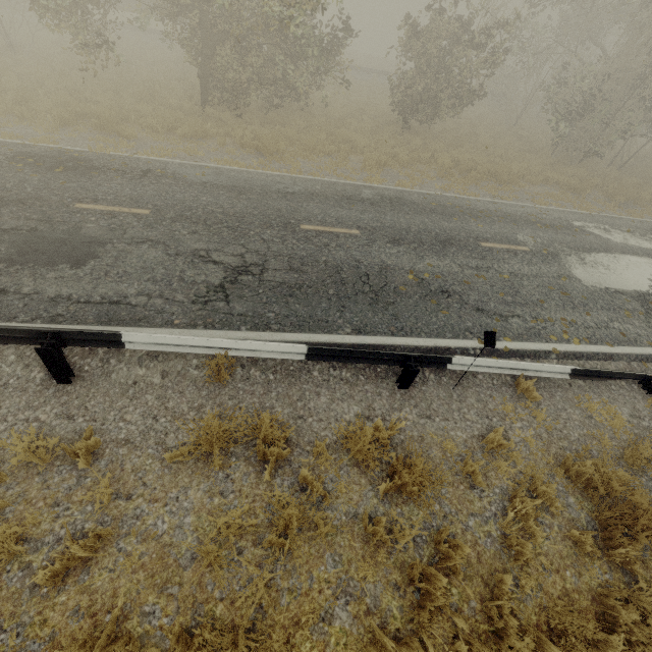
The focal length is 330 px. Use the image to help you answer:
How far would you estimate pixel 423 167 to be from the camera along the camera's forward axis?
1401 centimetres

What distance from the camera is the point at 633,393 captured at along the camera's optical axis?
617 cm

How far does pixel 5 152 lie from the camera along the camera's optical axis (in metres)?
8.59

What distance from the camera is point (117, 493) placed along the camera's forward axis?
372cm

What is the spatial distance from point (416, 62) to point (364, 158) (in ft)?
23.7

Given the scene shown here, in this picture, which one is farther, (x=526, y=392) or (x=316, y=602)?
(x=526, y=392)

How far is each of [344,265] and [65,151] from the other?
349 inches

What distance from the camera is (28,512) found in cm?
346

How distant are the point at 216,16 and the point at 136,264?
12.1 metres

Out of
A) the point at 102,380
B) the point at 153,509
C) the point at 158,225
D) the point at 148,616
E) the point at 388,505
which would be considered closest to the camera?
the point at 148,616

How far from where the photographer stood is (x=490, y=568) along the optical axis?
3.79m

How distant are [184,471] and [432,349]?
4409 millimetres

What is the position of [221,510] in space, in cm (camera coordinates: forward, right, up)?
(375, -120, -213)

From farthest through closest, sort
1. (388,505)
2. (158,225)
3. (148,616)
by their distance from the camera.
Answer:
(158,225), (388,505), (148,616)

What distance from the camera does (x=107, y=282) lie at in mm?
5758

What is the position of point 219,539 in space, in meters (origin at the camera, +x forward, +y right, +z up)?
(3.50, -1.14, -2.29)

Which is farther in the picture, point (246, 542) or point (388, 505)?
point (388, 505)

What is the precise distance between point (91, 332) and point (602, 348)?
9.18m

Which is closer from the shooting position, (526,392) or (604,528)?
(604,528)

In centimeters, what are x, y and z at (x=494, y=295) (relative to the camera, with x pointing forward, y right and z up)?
(736, 381, 68)

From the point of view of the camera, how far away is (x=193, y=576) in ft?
10.9

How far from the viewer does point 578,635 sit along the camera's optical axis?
3314 millimetres

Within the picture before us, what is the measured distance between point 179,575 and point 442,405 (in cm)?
410
